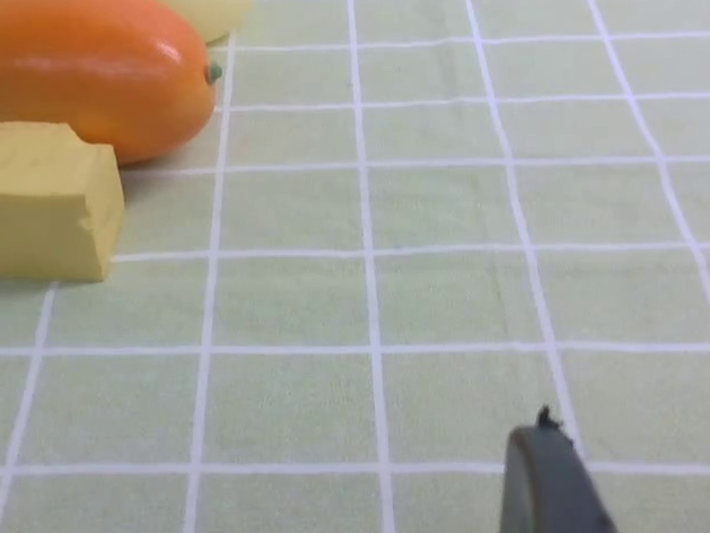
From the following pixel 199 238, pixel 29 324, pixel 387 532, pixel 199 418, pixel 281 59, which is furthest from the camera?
pixel 281 59

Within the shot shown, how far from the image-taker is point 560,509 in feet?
0.319

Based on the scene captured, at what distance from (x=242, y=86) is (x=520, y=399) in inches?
6.60

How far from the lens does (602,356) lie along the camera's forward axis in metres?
0.289

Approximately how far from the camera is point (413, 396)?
0.278 metres

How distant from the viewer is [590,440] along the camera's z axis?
269 millimetres

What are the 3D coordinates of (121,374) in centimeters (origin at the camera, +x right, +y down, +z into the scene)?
(-6.5, 3.0, 28.1)

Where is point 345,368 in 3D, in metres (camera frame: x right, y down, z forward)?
(-0.003, 0.028, 0.284)

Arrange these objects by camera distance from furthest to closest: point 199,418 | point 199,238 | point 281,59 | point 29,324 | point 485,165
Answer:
point 281,59 > point 485,165 > point 199,238 > point 29,324 > point 199,418

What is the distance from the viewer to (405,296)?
0.304 m

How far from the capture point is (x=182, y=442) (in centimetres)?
26.6

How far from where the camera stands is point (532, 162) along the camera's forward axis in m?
0.348

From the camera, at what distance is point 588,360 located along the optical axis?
0.947 ft

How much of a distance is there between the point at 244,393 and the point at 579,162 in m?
0.144

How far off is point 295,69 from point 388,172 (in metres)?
0.069

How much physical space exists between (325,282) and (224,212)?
46 millimetres

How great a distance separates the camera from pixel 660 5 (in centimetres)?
41.8

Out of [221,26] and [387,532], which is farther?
[221,26]

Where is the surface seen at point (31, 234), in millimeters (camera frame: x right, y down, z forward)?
(-95, -9, 293)

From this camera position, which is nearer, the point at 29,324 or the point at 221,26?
the point at 29,324

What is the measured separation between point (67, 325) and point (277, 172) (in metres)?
0.091

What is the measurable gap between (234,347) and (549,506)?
198mm

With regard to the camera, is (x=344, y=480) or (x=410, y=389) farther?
(x=410, y=389)
